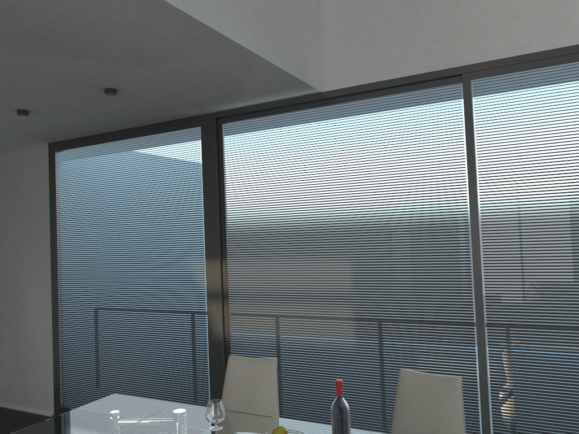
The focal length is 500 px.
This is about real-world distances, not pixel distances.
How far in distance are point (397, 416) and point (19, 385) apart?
433 centimetres

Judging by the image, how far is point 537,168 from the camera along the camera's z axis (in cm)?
299

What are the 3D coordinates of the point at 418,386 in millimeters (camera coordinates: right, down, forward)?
(635, 836, 2466)

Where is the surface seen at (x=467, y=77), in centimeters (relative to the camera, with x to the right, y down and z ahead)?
(113, -89, 318)

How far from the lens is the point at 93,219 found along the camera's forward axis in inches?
186

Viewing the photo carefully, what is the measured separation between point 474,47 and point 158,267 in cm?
299

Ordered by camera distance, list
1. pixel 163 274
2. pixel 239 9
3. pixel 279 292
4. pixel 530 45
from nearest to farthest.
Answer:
1. pixel 239 9
2. pixel 530 45
3. pixel 279 292
4. pixel 163 274

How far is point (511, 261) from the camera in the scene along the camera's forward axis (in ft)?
9.98

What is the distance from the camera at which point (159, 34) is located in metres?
2.52

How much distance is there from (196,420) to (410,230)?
1.77 metres

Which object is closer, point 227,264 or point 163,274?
point 227,264

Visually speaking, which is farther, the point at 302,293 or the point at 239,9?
the point at 302,293

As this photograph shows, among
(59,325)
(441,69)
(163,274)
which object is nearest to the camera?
(441,69)

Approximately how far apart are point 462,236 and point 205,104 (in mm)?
2105

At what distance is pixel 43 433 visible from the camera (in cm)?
248

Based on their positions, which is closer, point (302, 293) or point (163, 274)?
point (302, 293)

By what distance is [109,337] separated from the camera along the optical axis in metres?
4.61

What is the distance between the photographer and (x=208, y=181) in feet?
13.4

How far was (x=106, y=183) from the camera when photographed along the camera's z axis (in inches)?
183

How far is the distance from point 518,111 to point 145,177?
3.01 m

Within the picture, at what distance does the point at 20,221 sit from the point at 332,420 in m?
4.43

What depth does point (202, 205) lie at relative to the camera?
4126 millimetres

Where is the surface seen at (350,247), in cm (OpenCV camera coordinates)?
(43, 21, 351)
